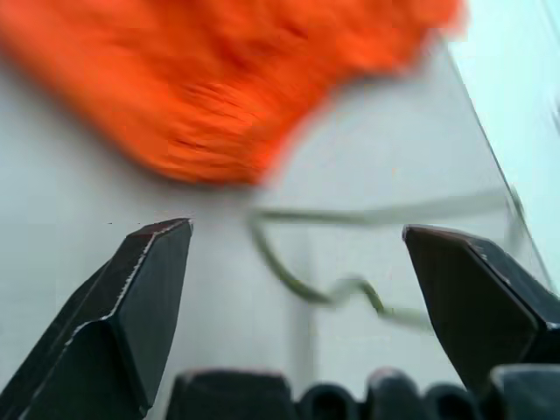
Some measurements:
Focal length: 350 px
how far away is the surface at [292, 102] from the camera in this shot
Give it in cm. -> 17.5 cm
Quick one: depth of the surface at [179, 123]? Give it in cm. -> 13.3 cm
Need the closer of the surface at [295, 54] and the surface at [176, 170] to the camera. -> the surface at [176, 170]
